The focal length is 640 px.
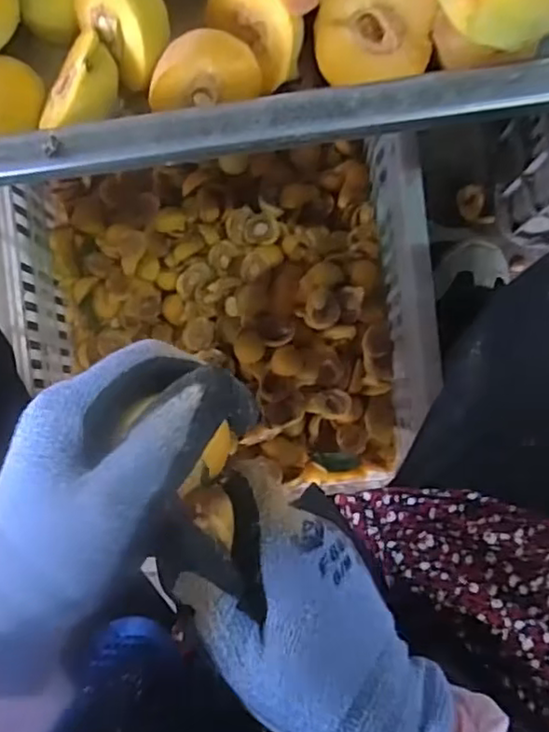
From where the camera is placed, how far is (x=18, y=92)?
36.1 cm

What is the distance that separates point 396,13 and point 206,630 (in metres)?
0.306

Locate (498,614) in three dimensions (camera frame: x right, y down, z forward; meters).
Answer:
(0.103, 0.116, 0.299)

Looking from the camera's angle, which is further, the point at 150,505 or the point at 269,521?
the point at 269,521

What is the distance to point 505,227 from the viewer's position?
0.778m

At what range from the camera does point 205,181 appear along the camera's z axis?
0.625 metres

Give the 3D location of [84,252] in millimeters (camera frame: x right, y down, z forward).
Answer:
(-194, -114, 647)

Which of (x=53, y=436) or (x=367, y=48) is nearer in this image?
(x=53, y=436)

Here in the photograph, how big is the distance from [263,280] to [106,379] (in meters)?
0.390

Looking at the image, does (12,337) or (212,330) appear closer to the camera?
(12,337)

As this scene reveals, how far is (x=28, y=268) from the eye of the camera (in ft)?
1.890

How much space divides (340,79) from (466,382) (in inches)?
6.86

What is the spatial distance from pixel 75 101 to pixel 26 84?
2.10 inches

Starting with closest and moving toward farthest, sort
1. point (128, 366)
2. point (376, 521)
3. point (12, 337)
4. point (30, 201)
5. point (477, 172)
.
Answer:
point (128, 366)
point (376, 521)
point (12, 337)
point (30, 201)
point (477, 172)

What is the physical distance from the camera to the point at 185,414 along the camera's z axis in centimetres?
21.5

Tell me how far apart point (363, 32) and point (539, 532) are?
0.262 metres

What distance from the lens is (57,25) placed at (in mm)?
375

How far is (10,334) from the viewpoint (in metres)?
0.528

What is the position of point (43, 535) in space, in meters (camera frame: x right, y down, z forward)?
(-0.078, 0.057, 0.205)

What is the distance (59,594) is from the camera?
203mm

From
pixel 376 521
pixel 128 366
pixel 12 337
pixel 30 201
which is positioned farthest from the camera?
pixel 30 201

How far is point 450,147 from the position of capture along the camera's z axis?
68.0cm

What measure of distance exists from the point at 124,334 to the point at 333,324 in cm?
21.8
